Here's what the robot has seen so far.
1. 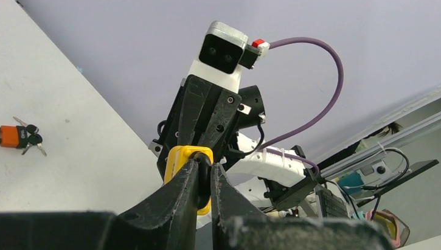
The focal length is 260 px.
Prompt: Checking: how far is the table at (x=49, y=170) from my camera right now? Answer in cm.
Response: 55.2 cm

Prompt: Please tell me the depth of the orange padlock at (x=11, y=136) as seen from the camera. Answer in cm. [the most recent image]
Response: 50.5 cm

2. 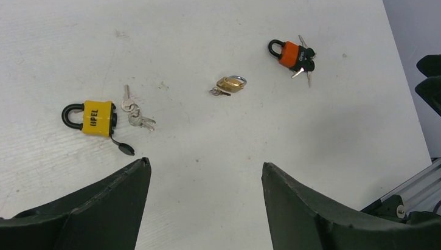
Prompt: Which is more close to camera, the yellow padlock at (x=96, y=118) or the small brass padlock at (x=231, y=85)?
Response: the yellow padlock

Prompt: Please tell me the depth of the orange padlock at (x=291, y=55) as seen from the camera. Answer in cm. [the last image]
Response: 49.4 cm

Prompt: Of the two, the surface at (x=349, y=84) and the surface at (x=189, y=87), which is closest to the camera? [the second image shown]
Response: the surface at (x=189, y=87)

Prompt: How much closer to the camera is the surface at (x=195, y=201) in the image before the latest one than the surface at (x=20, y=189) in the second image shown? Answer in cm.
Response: 21.5 cm

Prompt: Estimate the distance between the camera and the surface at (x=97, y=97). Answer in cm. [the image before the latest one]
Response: 80.7 cm

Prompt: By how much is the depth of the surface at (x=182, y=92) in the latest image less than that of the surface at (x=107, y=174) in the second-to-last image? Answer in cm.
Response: 25.0 cm

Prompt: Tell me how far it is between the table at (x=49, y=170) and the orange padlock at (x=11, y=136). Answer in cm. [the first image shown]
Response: 9.9 cm

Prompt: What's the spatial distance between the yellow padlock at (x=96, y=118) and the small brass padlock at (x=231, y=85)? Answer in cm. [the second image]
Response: 20.6 cm

